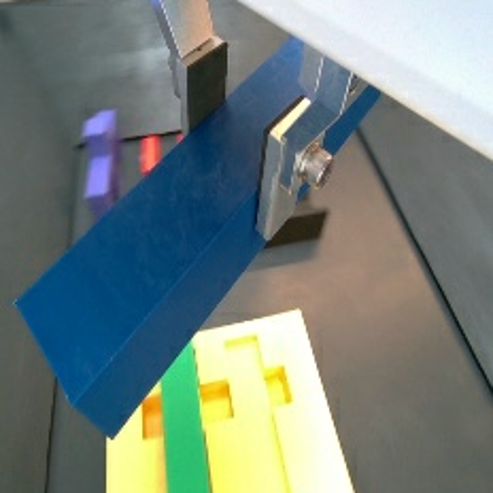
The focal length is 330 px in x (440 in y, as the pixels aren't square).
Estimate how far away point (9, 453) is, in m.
0.338
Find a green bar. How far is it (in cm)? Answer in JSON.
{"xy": [188, 472], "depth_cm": 29.4}
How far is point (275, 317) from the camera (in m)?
0.398
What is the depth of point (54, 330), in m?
0.117
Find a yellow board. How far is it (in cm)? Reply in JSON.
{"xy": [273, 443], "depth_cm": 33.8}
